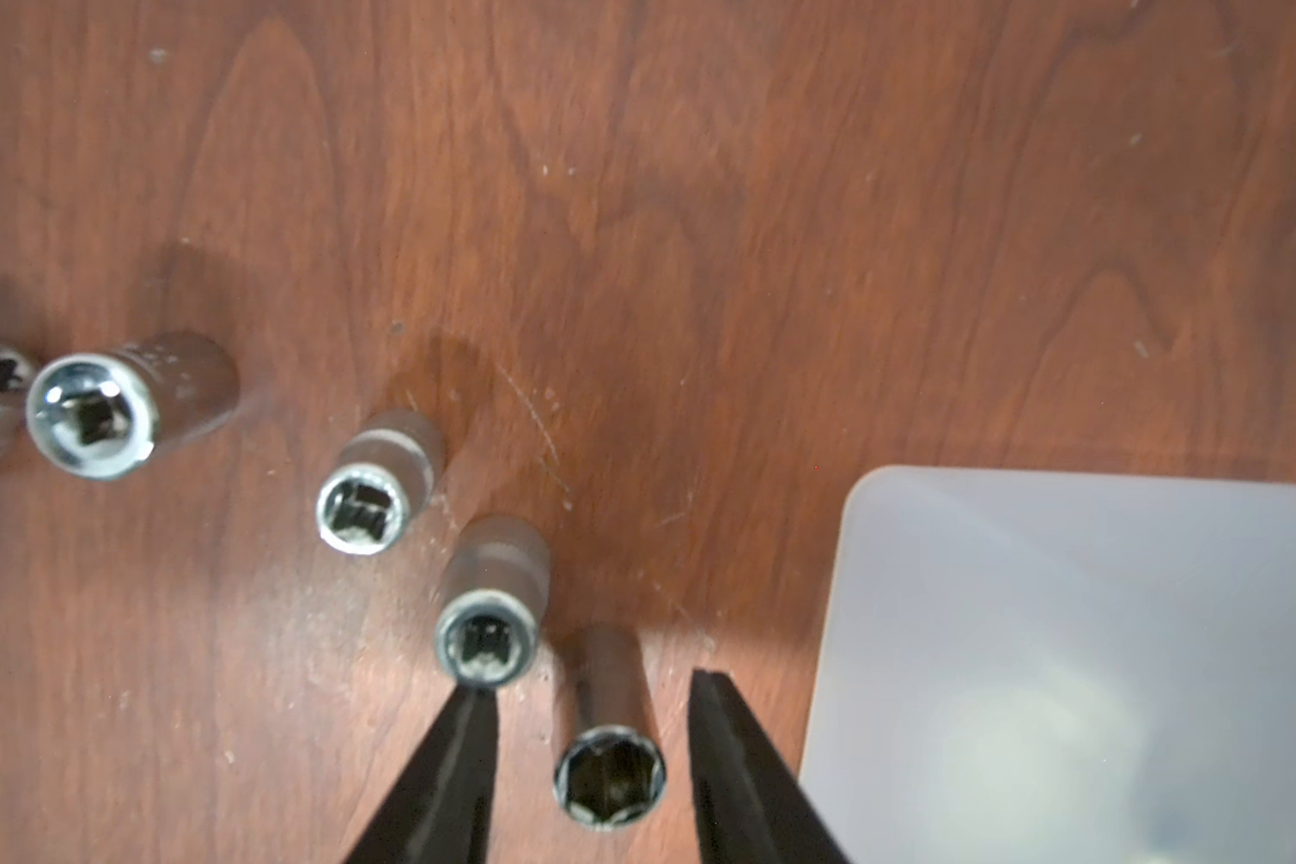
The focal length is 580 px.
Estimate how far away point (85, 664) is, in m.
0.102
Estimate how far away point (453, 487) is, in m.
0.102
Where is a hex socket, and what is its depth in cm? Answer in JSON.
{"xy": [497, 580], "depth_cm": 8.9}
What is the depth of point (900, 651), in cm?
11.7
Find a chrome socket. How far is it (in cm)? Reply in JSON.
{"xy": [388, 469], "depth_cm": 8.5}
